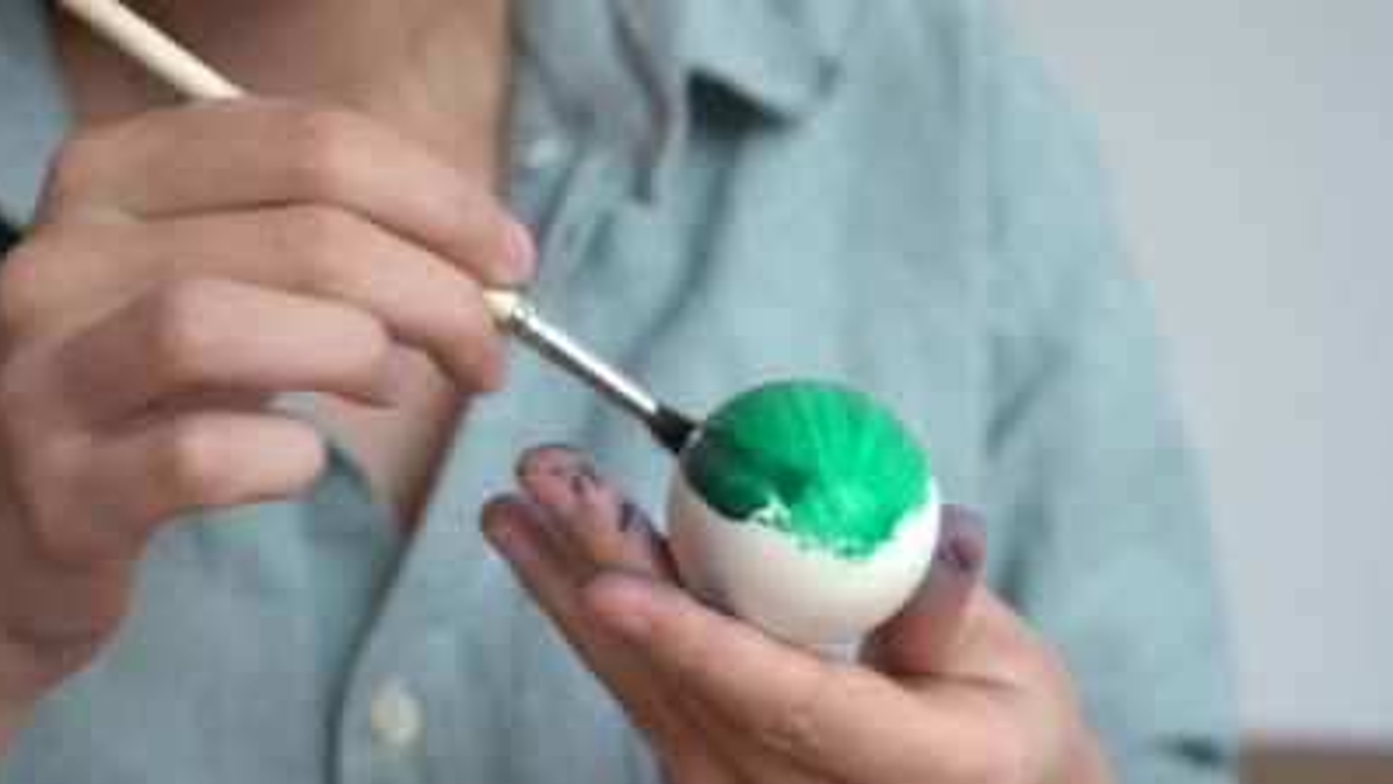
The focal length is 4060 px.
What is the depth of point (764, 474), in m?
0.65
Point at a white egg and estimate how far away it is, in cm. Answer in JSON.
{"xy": [796, 568], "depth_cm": 65.0}
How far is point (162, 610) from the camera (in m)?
0.84
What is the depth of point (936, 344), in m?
0.91
